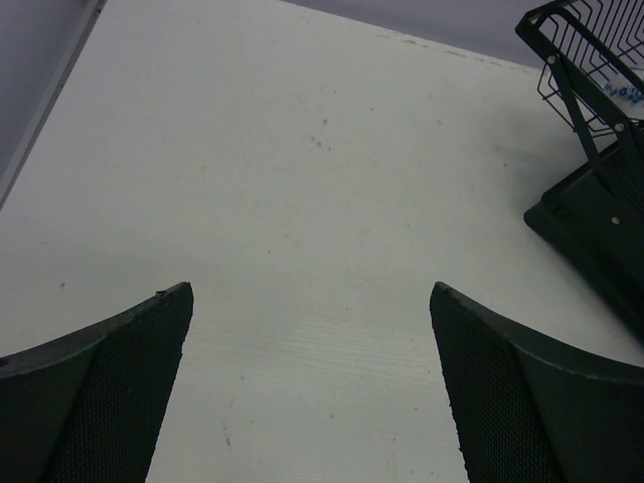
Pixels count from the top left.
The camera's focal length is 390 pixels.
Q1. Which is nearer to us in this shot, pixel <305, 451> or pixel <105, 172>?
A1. pixel <305, 451>

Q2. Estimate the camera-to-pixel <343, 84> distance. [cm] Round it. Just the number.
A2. 53

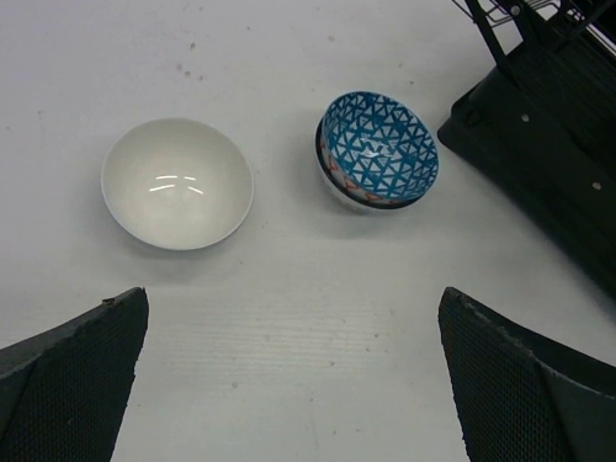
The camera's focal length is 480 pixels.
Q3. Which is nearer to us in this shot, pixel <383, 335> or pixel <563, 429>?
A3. pixel <563, 429>

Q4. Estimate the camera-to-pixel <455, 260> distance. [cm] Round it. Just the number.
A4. 49

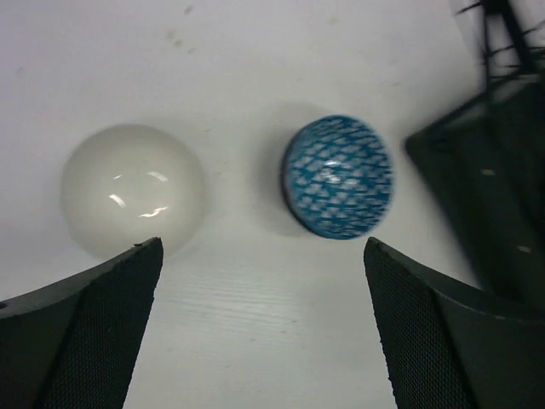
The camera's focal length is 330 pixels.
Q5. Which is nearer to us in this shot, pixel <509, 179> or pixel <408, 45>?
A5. pixel <509, 179>

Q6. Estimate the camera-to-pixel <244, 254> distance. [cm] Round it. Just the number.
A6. 36

